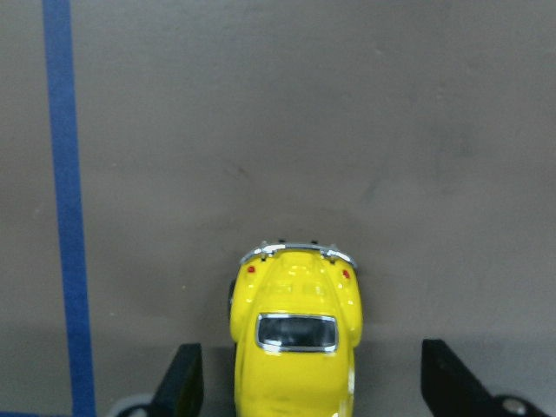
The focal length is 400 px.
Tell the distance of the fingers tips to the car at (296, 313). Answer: 43 mm
